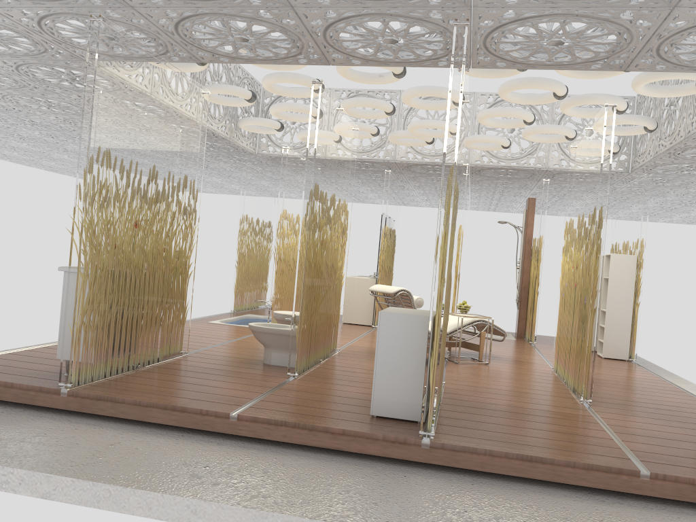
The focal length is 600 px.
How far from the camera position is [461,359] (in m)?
7.18

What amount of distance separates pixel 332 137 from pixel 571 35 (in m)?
2.30

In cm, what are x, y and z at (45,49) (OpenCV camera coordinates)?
(-284, -198, 566)

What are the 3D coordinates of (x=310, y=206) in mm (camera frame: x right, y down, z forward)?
(-327, -474, 5222)

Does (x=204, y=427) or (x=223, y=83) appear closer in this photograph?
(x=204, y=427)

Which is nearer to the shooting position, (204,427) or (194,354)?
(204,427)

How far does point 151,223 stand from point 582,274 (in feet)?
12.7

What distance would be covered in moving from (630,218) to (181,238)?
6.66 meters

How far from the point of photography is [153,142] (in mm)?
4968

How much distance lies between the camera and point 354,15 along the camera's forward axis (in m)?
4.26

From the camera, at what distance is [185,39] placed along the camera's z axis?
5.06m

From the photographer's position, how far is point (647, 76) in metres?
5.71

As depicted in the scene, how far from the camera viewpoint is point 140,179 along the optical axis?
4.82 m

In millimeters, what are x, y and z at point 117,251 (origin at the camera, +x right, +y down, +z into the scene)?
(-1757, -75, 4589)

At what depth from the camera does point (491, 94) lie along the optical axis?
9.89 meters

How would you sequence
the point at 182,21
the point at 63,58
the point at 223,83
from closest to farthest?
the point at 182,21, the point at 63,58, the point at 223,83

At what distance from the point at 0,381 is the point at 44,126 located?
660 centimetres

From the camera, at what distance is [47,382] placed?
4.35m

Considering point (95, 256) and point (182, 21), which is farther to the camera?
point (182, 21)

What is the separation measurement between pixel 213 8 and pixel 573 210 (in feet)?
13.5

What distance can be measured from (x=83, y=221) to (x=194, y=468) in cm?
191

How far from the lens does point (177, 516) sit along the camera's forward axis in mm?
2951

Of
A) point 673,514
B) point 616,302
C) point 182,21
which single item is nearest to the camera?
point 673,514
